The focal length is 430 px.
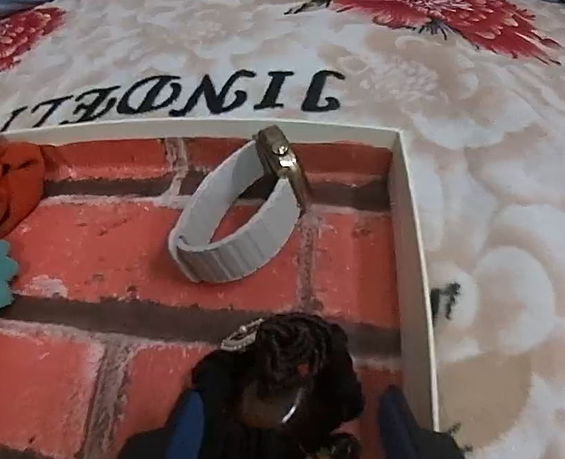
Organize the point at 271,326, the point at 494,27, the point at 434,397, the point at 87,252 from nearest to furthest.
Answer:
the point at 434,397, the point at 271,326, the point at 87,252, the point at 494,27

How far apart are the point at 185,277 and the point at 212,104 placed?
14.0 cm

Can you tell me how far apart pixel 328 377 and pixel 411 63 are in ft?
0.841

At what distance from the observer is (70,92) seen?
1.016 feet

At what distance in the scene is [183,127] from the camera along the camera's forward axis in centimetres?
21.9

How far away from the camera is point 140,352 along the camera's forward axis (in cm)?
16.5

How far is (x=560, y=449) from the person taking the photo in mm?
127

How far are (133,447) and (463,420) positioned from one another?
125 mm

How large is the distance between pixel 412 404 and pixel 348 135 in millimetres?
134

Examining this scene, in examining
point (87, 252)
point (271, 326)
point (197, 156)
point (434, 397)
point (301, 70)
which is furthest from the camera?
point (301, 70)

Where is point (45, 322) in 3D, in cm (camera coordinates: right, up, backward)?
(-11.1, -4.1, -17.4)

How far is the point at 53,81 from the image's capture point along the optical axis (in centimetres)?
33.0

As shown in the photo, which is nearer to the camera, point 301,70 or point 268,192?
point 268,192

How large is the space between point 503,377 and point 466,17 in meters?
0.382

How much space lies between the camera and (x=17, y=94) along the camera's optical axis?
12.80 inches

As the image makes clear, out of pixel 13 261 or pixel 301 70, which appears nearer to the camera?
pixel 13 261

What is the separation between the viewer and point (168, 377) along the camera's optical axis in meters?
0.158

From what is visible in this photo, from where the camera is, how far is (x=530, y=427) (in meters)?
0.136

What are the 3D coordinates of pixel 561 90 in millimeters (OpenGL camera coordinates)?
(233, 126, -291)

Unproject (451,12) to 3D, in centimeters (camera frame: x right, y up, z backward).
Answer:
(17.6, 23.7, -38.7)

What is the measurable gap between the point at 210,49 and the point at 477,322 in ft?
0.945

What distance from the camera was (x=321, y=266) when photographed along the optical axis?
0.627 feet
